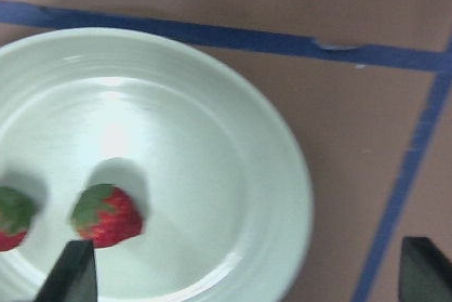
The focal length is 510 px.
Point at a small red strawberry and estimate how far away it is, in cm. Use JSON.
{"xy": [106, 217], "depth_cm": 24.2}
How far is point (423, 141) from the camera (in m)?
0.249
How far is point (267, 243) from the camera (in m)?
0.263
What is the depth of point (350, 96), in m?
0.240
